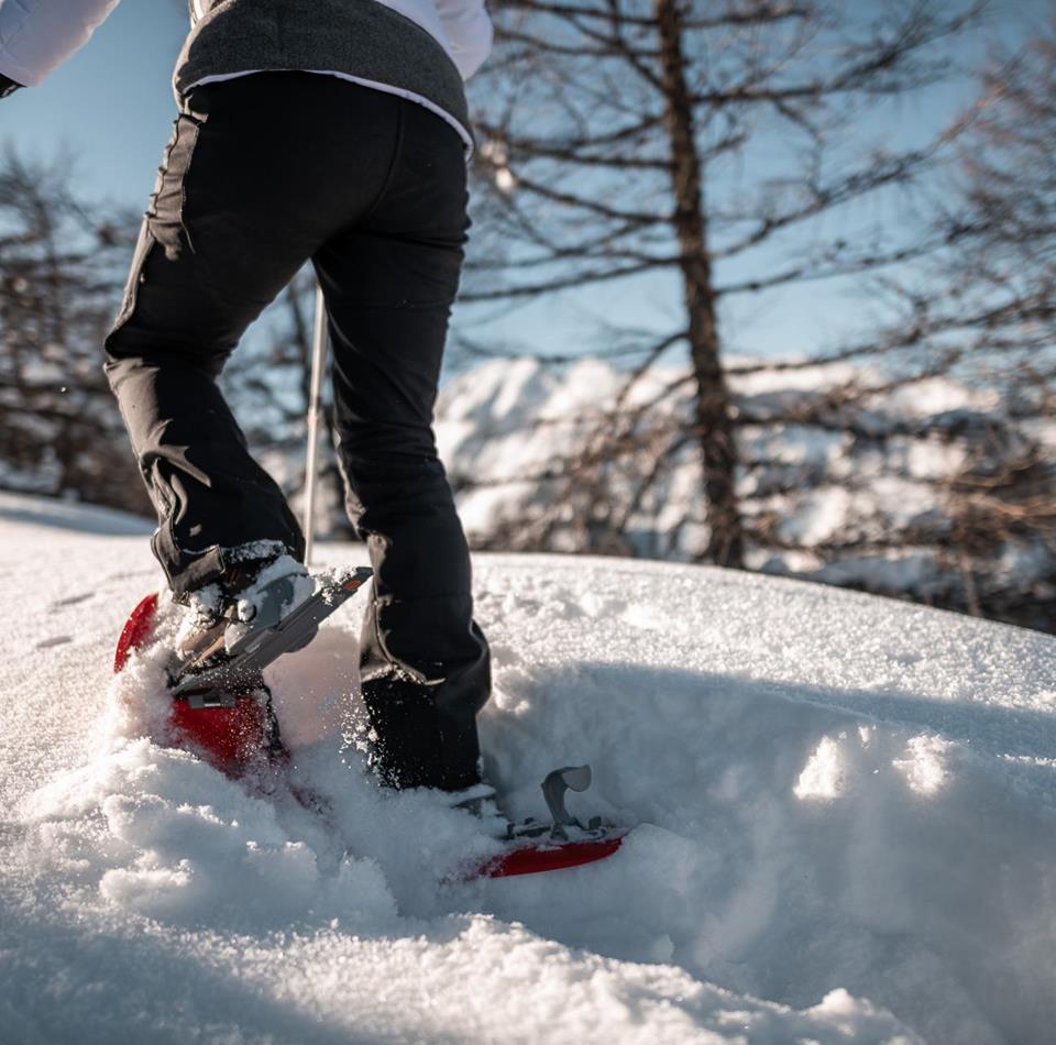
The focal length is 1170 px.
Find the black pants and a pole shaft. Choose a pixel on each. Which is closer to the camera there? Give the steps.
Black pants: pixel (386, 370), depth ~ 128.9 cm
Pole shaft: pixel (314, 422), depth ~ 191.9 cm
Compare the depths: 128.9 < 191.9
Closer: black pants
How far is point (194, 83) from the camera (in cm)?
116.0
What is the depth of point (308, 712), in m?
1.360
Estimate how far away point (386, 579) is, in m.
1.287
